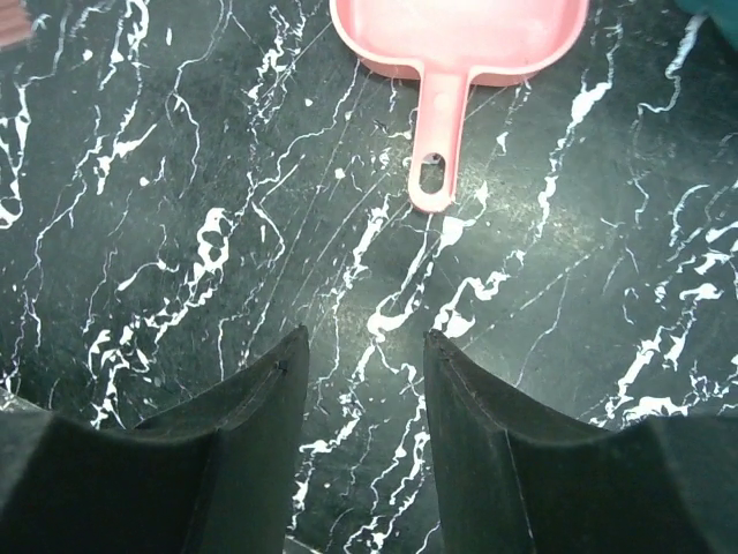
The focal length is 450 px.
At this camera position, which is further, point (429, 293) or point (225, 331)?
point (225, 331)

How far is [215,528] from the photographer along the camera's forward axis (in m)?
0.07

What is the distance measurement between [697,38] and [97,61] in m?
0.37

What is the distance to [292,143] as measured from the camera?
29.2 centimetres

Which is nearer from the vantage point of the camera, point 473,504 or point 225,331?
point 473,504

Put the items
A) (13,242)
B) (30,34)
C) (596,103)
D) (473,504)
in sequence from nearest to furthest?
(473,504) → (596,103) → (30,34) → (13,242)

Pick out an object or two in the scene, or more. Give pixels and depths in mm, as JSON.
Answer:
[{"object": "pink dustpan", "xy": [461, 35], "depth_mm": 268}]

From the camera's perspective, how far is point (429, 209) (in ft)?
0.83

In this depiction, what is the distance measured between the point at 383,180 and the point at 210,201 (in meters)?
0.12

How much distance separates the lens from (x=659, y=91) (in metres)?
0.26

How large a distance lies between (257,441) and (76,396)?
13.02 inches

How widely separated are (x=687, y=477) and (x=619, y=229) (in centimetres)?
27.9

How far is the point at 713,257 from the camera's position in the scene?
271 mm

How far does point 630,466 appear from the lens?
0.04m

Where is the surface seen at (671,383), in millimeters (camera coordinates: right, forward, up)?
(192, 284, -65)

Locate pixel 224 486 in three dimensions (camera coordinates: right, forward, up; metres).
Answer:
(-0.021, 0.064, -0.029)

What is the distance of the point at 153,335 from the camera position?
0.32 metres

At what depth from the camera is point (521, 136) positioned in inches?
10.81
